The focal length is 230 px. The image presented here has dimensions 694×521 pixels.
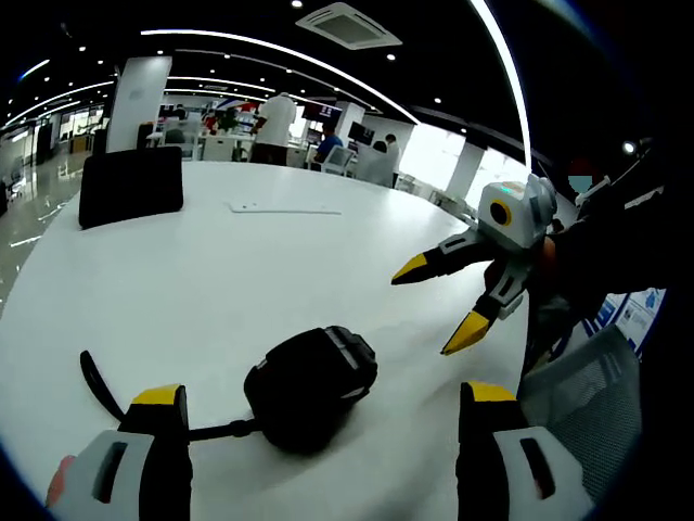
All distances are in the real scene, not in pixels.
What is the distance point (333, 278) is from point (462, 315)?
245 millimetres

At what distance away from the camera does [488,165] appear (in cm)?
408.2

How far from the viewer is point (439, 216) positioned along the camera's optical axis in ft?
4.06

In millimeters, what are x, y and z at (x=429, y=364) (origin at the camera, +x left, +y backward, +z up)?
(-117, -245, -107)

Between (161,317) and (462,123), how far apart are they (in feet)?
19.98

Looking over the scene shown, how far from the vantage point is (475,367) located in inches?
10.17

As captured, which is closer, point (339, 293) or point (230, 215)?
point (339, 293)

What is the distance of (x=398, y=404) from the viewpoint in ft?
0.62

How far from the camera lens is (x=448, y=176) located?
4.87 meters

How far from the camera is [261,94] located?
4825mm

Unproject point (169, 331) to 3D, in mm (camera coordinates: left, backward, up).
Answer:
(155, -174, -54)

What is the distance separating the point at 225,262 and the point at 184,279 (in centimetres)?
6.5

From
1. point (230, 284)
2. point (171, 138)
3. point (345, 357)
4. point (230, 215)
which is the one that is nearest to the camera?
point (345, 357)

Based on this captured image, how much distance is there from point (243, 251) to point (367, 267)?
20.5cm

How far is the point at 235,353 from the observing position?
18.6 cm

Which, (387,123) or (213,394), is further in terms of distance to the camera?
(387,123)

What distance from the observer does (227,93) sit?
171.17 inches
